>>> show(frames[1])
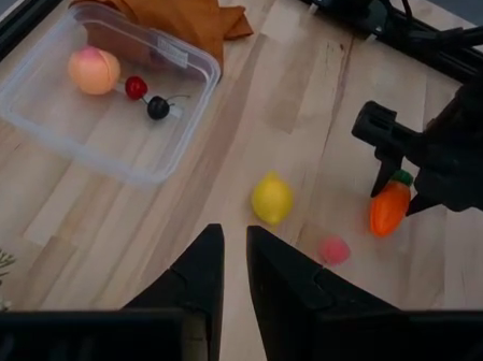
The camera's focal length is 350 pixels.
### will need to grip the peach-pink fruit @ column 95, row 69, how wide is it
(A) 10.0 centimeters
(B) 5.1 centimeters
(B)

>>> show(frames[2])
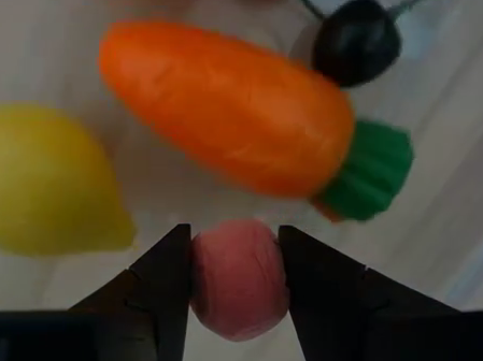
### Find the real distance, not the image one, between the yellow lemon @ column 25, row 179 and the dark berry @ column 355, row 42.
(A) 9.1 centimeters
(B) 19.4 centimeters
(A)

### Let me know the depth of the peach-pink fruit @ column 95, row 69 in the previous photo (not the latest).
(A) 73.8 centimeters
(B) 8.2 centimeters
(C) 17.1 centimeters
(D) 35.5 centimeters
(D)

